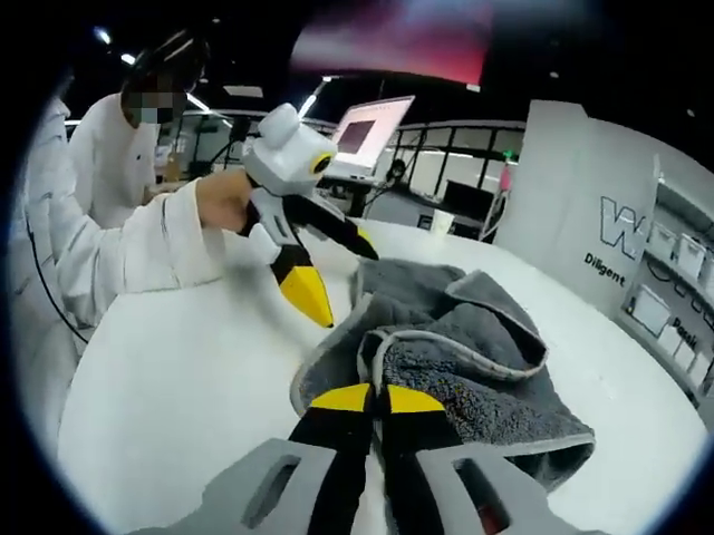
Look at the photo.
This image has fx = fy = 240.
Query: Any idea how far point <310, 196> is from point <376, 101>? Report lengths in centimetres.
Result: 54.3 cm
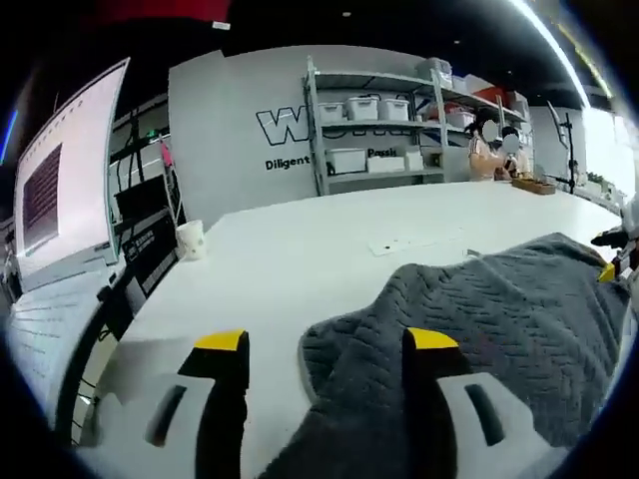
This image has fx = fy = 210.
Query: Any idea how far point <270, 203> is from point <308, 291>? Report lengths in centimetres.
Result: 239.1 cm
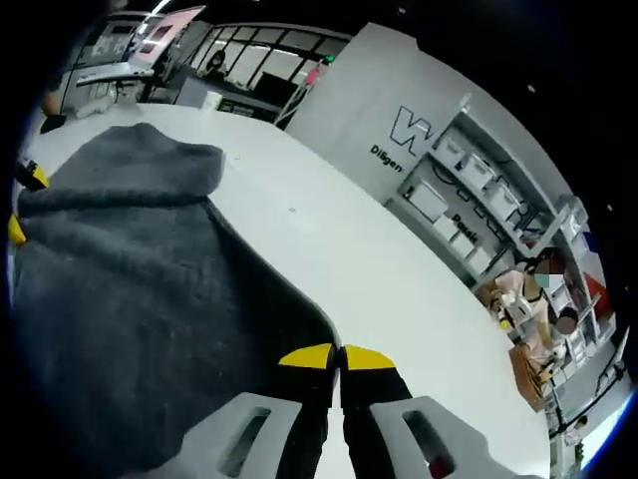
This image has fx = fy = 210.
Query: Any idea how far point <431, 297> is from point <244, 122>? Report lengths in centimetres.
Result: 95.4 cm
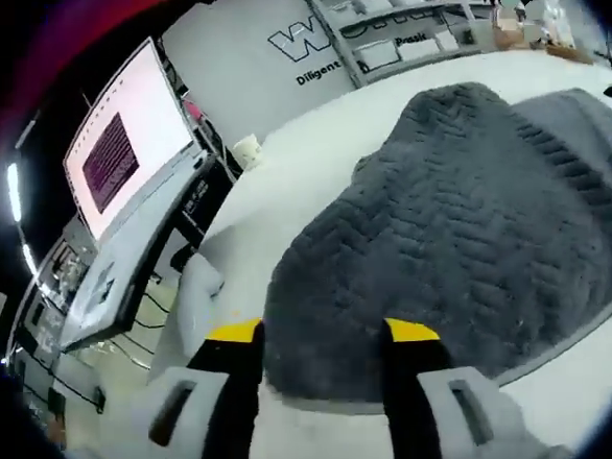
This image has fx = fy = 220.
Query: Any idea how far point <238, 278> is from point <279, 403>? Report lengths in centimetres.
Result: 16.1 cm
